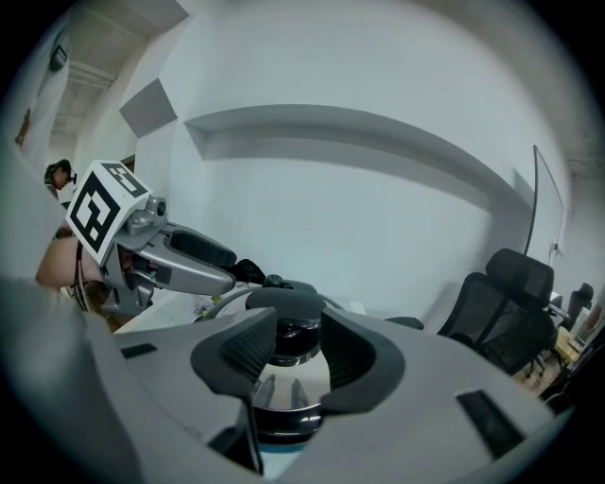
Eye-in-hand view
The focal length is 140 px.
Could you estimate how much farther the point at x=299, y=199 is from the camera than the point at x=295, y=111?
19.3 cm.
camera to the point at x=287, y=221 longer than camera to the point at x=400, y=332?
Yes.
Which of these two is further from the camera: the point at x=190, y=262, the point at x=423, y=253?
The point at x=423, y=253.
